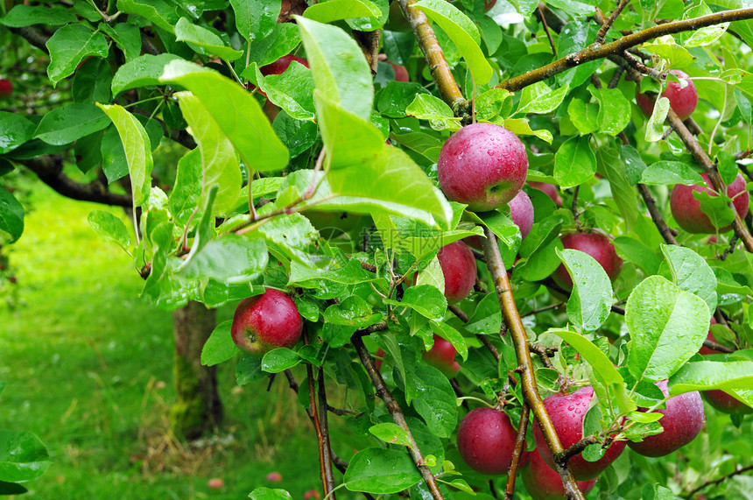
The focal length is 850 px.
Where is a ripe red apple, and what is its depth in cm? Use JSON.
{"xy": [573, 433], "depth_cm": 60.2}
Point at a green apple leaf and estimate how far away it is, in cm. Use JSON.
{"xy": [232, 114], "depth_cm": 47.9}
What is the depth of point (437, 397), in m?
0.699
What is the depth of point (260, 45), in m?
0.706
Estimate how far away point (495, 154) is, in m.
0.612
